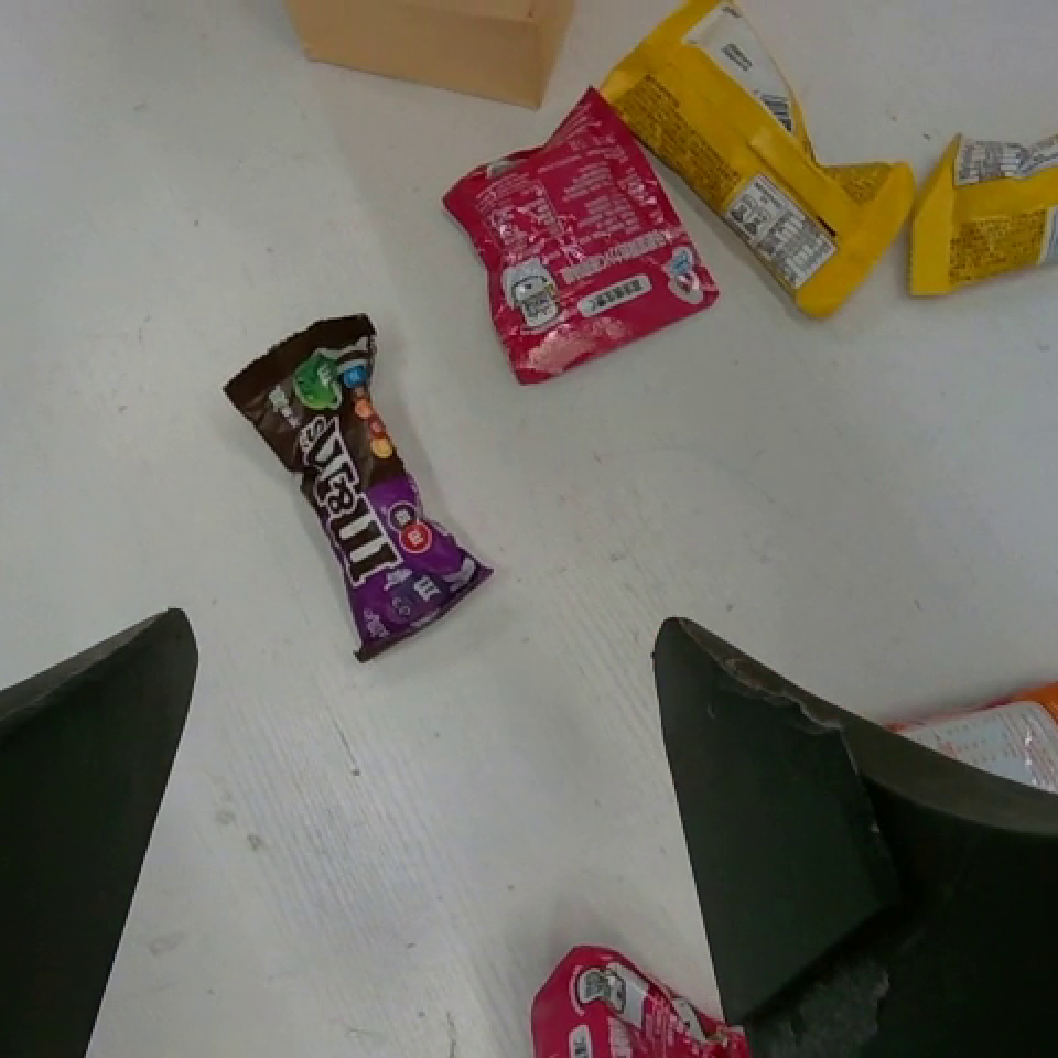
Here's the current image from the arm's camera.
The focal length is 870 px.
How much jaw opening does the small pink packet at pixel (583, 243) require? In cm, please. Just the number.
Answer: 7.9
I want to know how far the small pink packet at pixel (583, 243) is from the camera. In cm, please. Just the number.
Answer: 34.8
